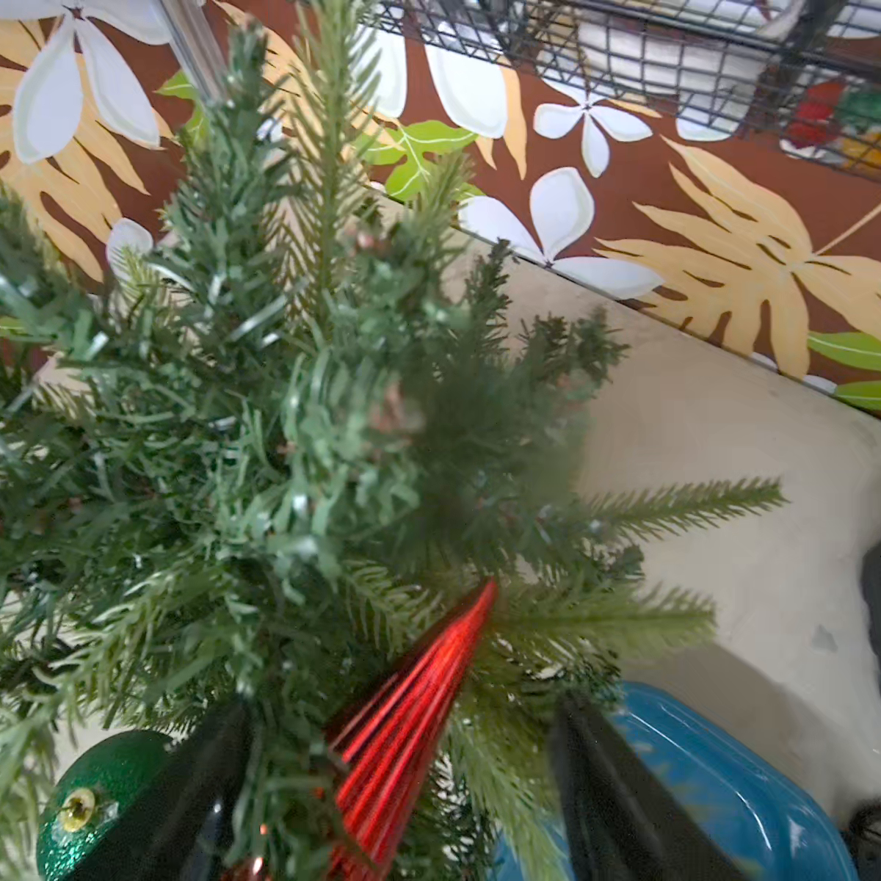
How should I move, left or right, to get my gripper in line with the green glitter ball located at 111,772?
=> Left.
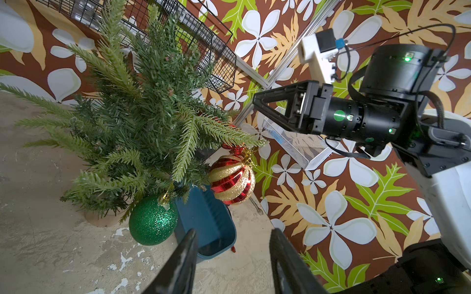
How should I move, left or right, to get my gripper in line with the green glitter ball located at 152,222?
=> Left.
